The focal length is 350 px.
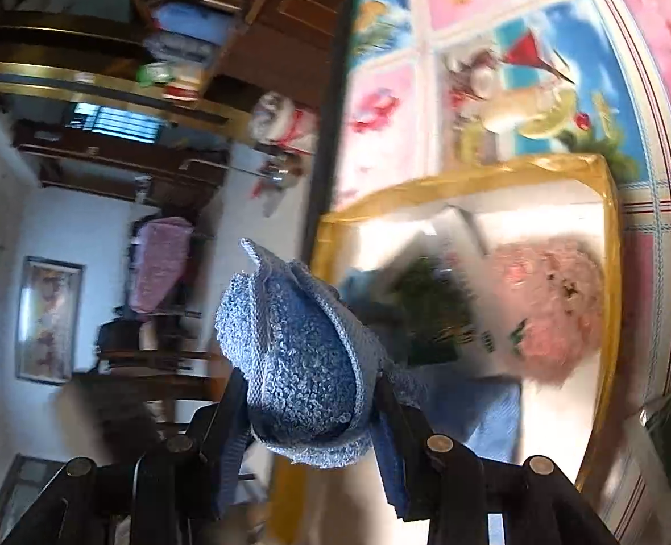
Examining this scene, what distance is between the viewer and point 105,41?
136.8cm

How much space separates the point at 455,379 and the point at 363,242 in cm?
11.2

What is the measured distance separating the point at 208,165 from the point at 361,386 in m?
3.829

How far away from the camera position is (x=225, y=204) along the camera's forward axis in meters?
3.289

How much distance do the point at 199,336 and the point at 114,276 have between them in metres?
1.744

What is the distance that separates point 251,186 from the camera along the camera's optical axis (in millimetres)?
2736

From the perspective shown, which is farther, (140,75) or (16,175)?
(16,175)

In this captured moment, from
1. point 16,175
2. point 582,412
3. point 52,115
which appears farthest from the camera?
point 16,175

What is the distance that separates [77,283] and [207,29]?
3948 mm

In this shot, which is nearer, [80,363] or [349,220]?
[349,220]

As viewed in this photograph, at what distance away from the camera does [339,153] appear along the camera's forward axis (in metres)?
0.291

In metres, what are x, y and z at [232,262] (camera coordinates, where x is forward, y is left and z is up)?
(2.817, 0.852, 0.084)

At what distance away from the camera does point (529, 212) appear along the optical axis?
0.470 feet

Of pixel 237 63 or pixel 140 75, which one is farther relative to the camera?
pixel 140 75

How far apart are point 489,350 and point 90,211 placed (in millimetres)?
5076

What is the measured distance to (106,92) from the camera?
154.9cm

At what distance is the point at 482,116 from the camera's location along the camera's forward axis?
0.583 feet

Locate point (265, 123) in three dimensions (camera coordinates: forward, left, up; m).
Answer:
(1.710, 0.355, 0.794)

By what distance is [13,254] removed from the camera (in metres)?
3.116

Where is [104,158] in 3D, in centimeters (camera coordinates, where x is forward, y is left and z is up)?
(284.3, 229.8, 119.2)

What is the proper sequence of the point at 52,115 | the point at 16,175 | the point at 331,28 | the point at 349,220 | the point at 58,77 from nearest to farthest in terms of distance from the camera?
the point at 349,220 → the point at 331,28 → the point at 58,77 → the point at 52,115 → the point at 16,175

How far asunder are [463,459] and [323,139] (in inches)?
12.33

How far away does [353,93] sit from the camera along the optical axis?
10.97 inches
